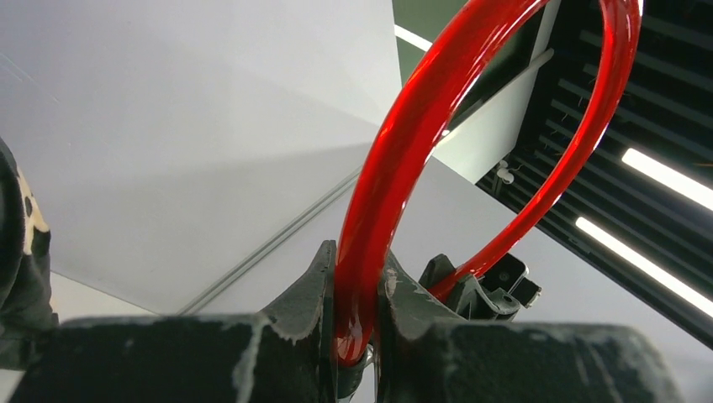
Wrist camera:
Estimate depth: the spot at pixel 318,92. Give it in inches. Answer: Approximately 35.8 in.
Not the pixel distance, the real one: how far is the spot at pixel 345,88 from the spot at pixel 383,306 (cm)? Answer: Approximately 93.6 cm.
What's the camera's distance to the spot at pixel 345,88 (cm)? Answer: Approximately 96.1 cm.
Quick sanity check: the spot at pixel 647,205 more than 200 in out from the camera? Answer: No.
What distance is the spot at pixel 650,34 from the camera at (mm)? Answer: Approximately 1515 mm.
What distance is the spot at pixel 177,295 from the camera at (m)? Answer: Approximately 0.996 m.
